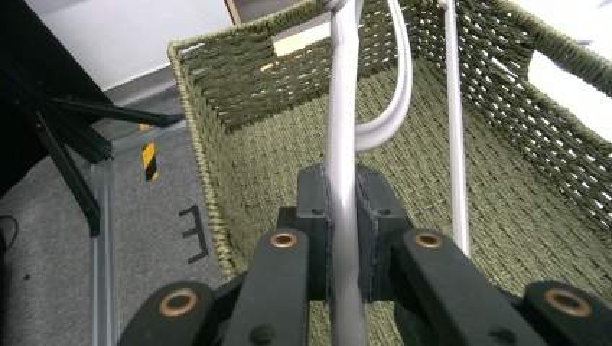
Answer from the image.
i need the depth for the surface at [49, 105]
998 mm
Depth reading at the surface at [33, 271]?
1042 mm
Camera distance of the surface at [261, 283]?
59 mm
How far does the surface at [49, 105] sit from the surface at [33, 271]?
556 mm
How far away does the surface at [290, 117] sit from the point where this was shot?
357 mm
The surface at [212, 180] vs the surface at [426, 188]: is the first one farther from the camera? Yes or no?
No
